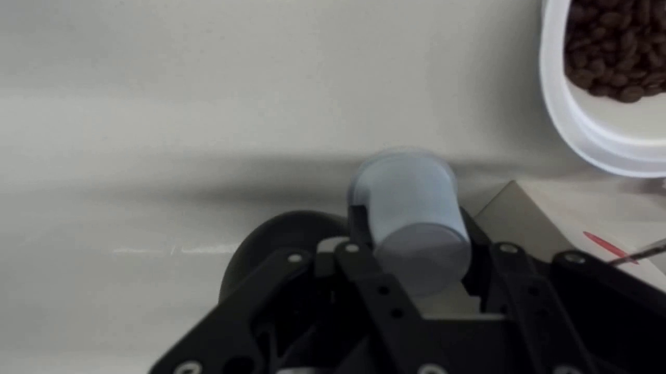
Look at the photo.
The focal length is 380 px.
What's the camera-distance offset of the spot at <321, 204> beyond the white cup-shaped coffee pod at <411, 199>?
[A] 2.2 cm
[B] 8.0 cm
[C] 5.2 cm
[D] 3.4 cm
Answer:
[B]
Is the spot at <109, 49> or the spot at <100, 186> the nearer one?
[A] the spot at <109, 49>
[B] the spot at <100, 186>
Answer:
[A]
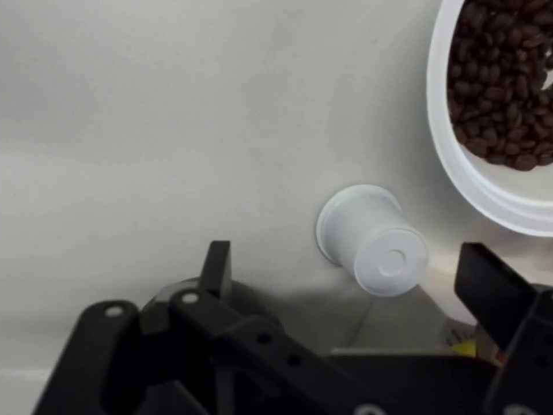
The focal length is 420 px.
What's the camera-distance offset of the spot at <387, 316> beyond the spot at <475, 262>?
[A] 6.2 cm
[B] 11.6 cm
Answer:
[B]
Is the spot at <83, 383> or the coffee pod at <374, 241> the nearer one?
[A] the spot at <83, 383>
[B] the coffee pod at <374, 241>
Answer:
[A]
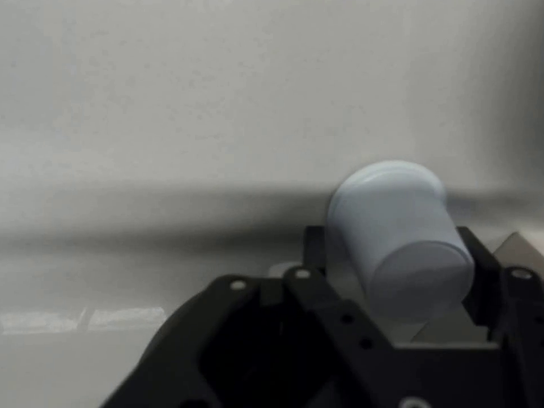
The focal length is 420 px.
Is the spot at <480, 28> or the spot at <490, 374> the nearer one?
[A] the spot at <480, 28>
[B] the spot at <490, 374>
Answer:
[B]
